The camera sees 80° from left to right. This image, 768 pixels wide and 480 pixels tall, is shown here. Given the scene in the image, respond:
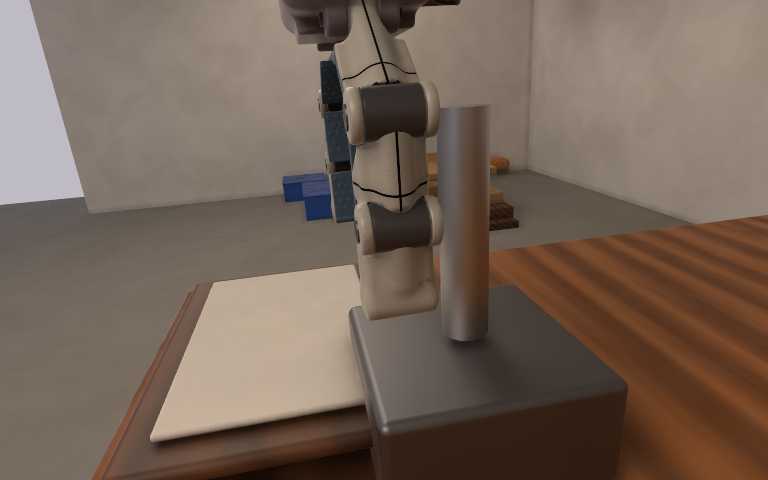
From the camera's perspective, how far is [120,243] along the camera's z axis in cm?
336.5

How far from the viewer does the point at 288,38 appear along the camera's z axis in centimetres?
421.0

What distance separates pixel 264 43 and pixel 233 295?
14.242 feet

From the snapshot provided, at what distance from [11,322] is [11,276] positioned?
0.818 meters

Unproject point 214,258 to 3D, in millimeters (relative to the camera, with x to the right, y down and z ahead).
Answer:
(-1087, 119, 2919)

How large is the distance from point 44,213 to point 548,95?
5099mm

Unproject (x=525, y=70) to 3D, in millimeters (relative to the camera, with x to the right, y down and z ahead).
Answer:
(1466, -1756, 4717)

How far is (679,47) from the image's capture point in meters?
2.910

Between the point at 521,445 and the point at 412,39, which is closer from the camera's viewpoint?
the point at 521,445

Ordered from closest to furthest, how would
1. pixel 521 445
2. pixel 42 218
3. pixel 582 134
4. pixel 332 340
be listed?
pixel 521 445 < pixel 332 340 < pixel 582 134 < pixel 42 218

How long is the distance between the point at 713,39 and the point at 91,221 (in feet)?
15.935

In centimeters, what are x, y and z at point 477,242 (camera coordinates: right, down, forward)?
(4.6, 0.1, 22.6)

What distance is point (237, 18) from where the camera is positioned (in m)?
4.084

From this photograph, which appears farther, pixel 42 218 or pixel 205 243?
pixel 42 218

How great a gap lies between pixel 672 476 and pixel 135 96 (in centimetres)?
478.2

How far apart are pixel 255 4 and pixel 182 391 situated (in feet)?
14.837

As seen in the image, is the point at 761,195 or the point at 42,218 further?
the point at 42,218

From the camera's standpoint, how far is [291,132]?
4.468m

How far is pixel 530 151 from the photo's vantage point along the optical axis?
16.240 feet

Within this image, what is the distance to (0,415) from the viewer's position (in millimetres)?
1549

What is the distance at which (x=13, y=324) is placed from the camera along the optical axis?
7.226 ft

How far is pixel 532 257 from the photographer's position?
1.708 feet

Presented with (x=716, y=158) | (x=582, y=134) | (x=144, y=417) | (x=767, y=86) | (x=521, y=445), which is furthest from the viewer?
(x=582, y=134)
